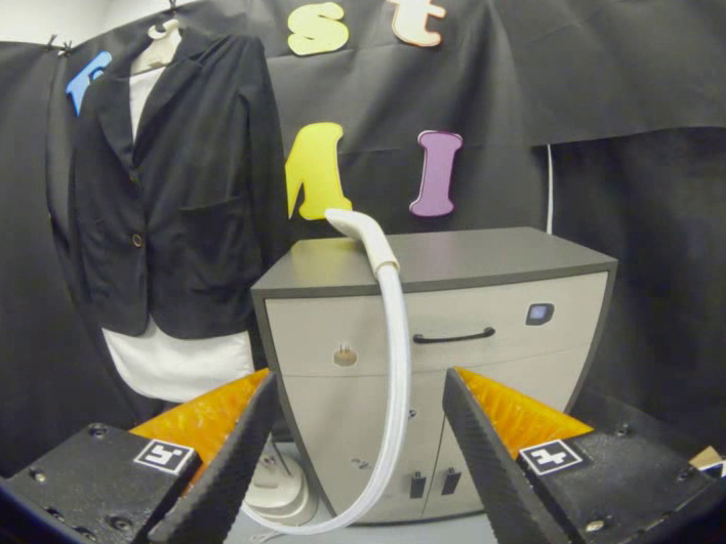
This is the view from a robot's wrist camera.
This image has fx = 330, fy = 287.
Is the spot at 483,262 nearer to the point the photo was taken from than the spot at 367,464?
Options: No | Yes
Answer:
Yes
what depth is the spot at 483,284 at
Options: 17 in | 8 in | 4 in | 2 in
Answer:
17 in
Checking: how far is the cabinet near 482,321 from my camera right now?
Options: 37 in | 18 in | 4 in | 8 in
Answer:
18 in
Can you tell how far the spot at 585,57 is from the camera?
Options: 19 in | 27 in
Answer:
19 in
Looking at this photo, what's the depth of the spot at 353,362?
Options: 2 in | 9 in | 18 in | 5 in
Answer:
18 in
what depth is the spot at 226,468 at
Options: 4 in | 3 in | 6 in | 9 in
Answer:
3 in
